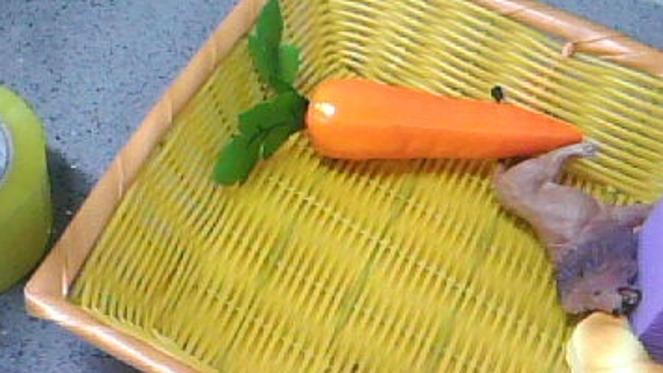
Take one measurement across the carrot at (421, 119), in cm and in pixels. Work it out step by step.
Physical size ~ 12.8 cm
Edges: (305, 119), (555, 119)
Apparent size = 555 - 305 = 250 px
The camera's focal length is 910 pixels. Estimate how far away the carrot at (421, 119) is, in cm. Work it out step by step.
Distance = focal length * physical size / apparent size = 910 * 12.8 / 250 = 46.6 cm
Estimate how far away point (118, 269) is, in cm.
39.2
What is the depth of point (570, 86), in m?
0.475
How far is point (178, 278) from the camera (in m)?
0.424
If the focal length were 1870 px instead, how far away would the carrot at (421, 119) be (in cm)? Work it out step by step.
Distance = focal length * physical size / apparent size = 1870 * 12.8 / 250 = 95.7 cm
